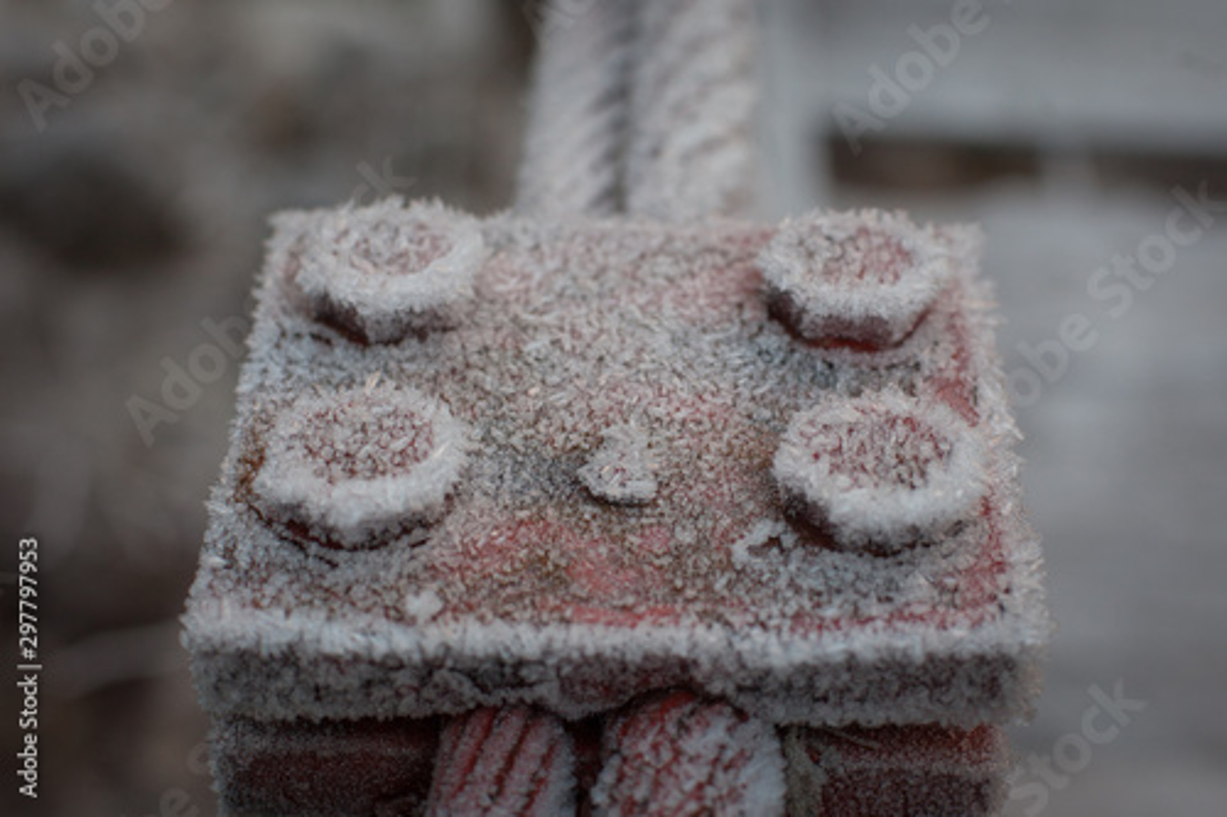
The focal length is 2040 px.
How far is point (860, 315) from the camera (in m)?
0.246
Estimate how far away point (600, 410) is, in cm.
24.3
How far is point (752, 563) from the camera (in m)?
0.224
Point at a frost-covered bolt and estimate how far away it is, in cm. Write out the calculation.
Position in the image: (359, 464)
Edges: (253, 487), (467, 445)
Size in the image = sqrt((467 - 253)**2 + (487 - 445)**2) = 218 px
Actual size ~ 2.4 cm
Depth = focal length * actual size / size in the image = 2040 * 2.4 / 218 = 22.5 cm
